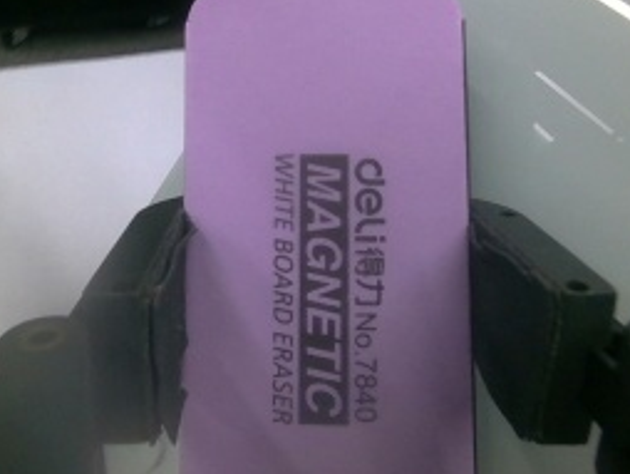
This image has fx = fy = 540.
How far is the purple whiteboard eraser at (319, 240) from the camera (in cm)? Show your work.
Actual span ≈ 4.6 cm
Endpoints: (192, 240), (465, 240)
Span in the image = 465 − 192 = 273 px
Distance = focal length × actual span ÷ span in the image = 540 × 4.6 ÷ 273 = 9.1 cm
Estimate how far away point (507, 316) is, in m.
0.079
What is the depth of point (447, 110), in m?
0.089
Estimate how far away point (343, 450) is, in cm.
8.8
